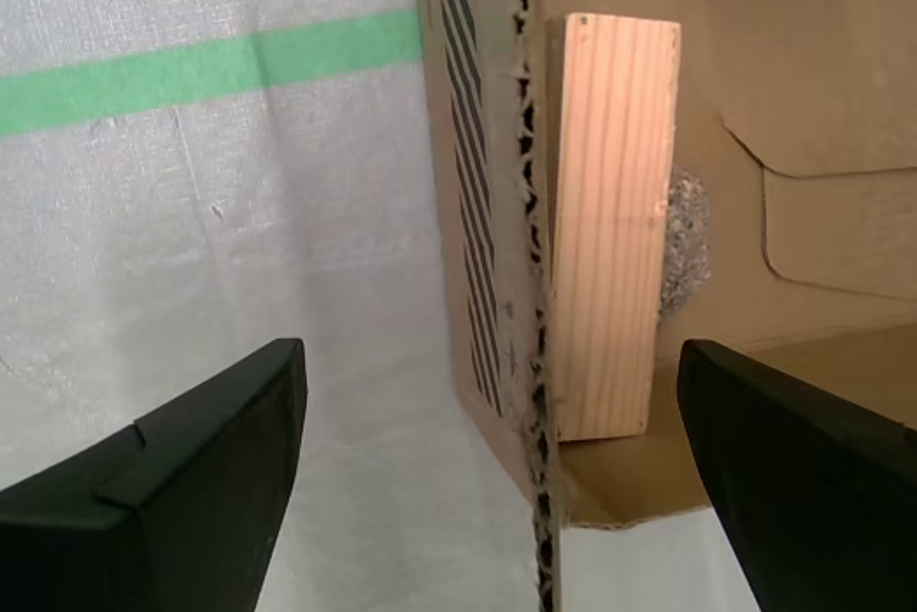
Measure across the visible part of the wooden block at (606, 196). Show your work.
True span ≈ 12.2 cm
Edge pixels: (593, 437), (617, 19)
Span in pixels = √((617 − 593)² + (437 − 19)²) = 419 px
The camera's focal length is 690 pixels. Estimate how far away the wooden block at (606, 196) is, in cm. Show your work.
Depth = focal length × true span ÷ span in pixels = 690 × 12.2 ÷ 419 = 20.1 cm
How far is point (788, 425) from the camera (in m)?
0.078
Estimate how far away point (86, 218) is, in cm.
23.2
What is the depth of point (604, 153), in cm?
19.4
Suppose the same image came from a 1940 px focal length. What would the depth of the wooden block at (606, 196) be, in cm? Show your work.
Depth = focal length × true span ÷ span in pixels = 1940 × 12.2 ÷ 419 = 56.5 cm
